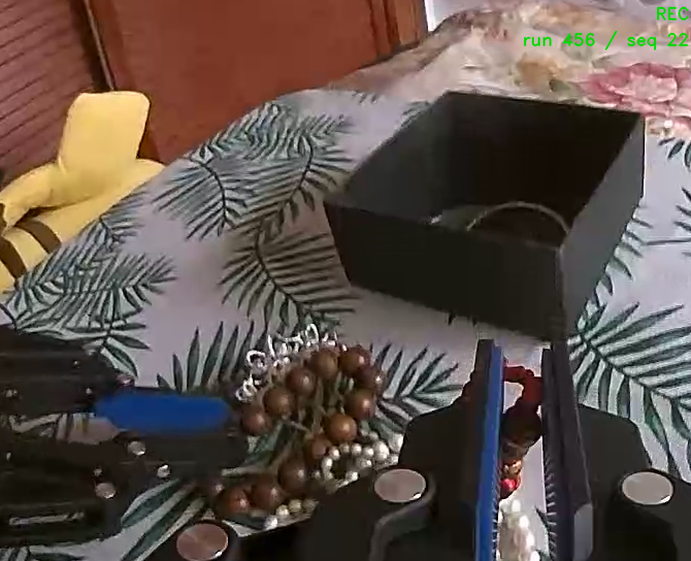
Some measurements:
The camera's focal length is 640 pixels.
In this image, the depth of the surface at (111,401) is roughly 9.9in.
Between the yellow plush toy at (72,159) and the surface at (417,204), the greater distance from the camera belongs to the yellow plush toy at (72,159).
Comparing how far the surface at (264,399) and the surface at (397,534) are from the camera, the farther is the surface at (264,399).
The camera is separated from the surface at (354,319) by 12.8in.
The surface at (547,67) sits 46.5in from the camera.
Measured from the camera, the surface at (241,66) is 45.9in away.
